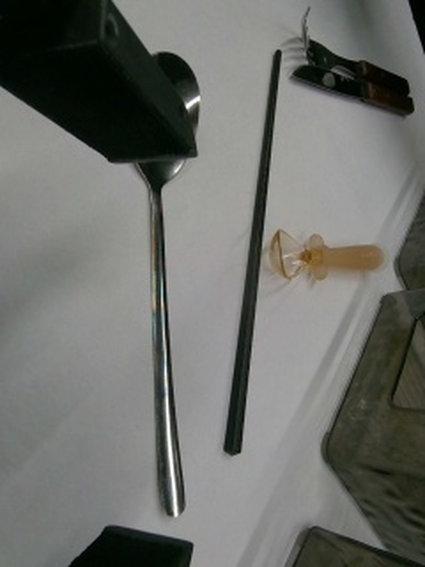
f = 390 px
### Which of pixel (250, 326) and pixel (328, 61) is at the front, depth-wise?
pixel (250, 326)

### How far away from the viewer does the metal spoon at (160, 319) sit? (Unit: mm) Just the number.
160

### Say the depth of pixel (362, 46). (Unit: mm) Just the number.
354

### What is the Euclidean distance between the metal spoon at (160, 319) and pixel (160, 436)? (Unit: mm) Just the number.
47

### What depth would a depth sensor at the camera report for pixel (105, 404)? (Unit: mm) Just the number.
138

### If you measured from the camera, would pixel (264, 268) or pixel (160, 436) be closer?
pixel (160, 436)

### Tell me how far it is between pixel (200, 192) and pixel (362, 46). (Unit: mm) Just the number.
273

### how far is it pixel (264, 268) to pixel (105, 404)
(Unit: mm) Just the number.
112

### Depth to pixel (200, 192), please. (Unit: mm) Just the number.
189

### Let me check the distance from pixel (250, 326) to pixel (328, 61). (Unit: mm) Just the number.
219

